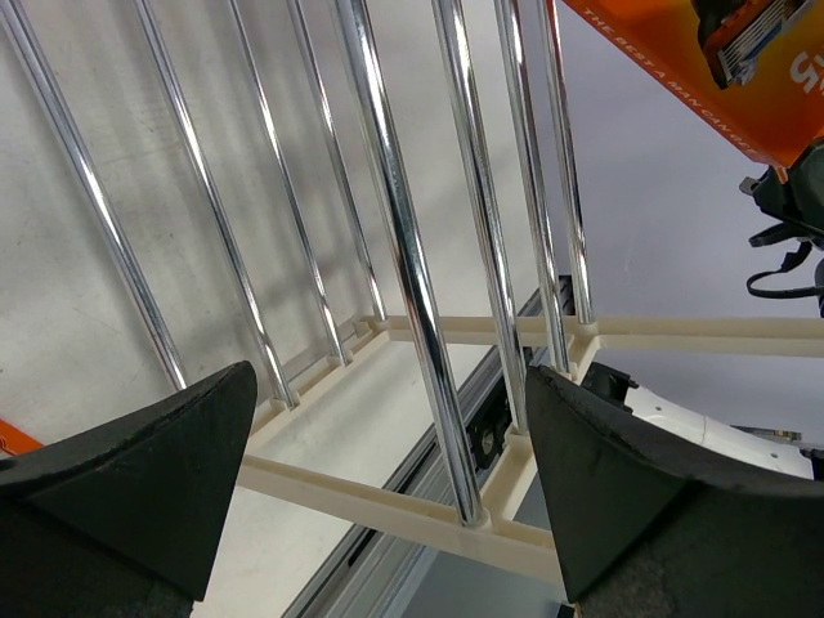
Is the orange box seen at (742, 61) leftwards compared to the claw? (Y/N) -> N
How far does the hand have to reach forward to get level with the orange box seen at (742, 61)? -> approximately 166 mm
